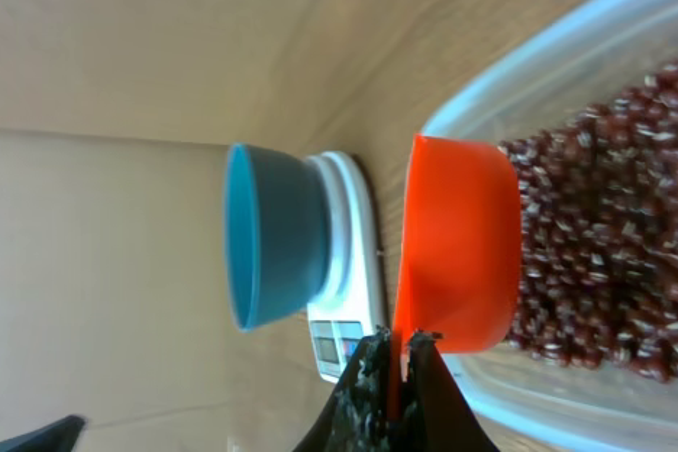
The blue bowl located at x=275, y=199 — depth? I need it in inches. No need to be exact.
14 in
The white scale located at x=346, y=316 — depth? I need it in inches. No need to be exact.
16 in
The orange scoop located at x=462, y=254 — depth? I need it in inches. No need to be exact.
4 in
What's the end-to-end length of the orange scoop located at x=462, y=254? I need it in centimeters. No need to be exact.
6 cm
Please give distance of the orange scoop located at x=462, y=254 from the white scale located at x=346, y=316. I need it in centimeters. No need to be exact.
32 cm
